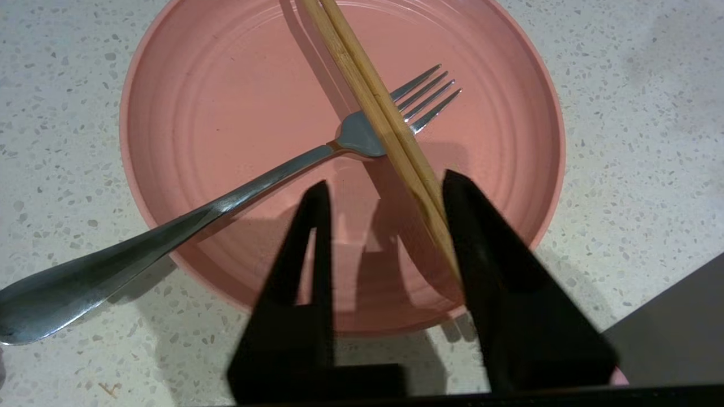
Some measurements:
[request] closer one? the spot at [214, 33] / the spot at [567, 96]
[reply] spot at [214, 33]
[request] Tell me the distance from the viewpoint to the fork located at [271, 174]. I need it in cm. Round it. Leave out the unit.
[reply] 16
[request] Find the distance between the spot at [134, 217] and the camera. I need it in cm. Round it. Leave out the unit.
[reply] 16
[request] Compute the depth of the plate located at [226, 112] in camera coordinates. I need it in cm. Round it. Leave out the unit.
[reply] 18
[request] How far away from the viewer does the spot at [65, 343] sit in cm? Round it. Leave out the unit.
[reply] 14
